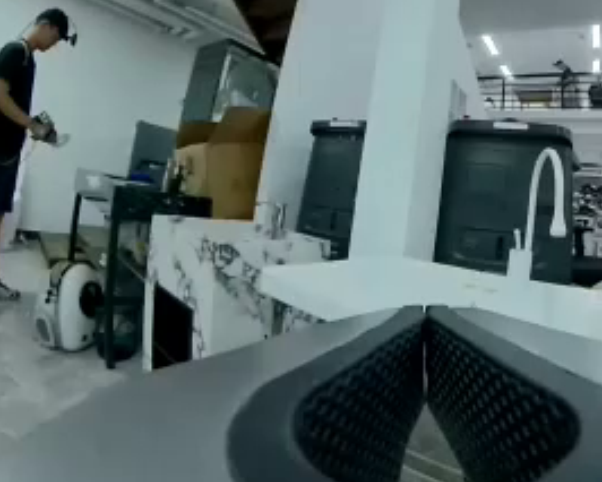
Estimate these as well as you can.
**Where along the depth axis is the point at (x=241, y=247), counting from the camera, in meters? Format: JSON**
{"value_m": 1.04}

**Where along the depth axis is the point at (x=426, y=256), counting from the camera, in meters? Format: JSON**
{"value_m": 1.21}

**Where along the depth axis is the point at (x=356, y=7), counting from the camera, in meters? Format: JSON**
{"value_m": 1.73}

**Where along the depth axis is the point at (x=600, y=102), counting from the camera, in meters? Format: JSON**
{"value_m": 3.69}

